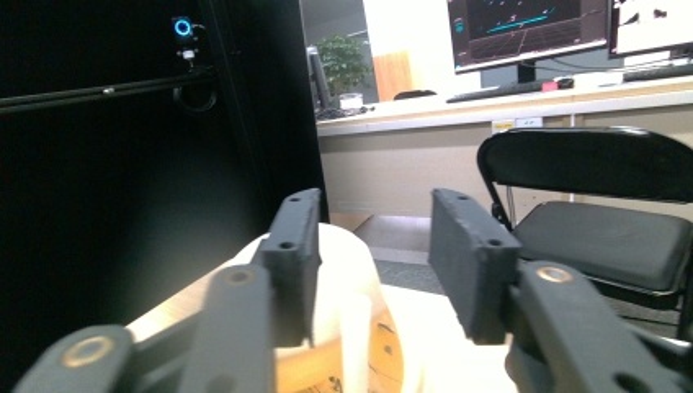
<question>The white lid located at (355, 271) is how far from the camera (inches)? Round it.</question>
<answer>8</answer>
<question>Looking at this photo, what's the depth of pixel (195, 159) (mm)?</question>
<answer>1525</answer>
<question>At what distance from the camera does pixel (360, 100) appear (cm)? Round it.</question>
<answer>199</answer>
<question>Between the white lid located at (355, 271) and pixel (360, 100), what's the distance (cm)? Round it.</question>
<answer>188</answer>
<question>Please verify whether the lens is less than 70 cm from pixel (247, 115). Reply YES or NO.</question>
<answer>NO</answer>
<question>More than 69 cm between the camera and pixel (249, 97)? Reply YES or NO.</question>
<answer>YES</answer>
